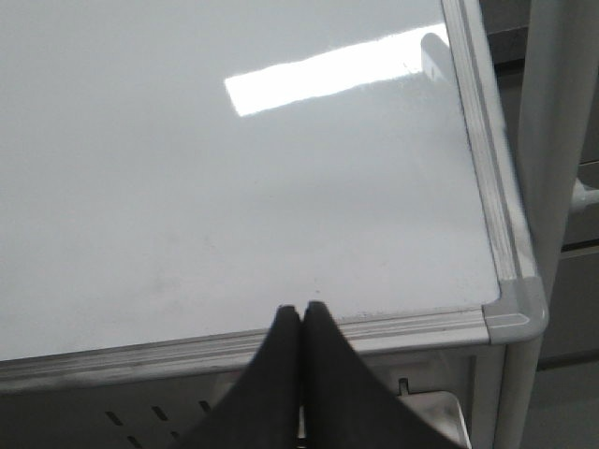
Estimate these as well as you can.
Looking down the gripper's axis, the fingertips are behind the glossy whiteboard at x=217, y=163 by 170 millimetres.
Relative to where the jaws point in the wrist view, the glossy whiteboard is 3 millimetres up.
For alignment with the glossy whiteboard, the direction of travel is left.
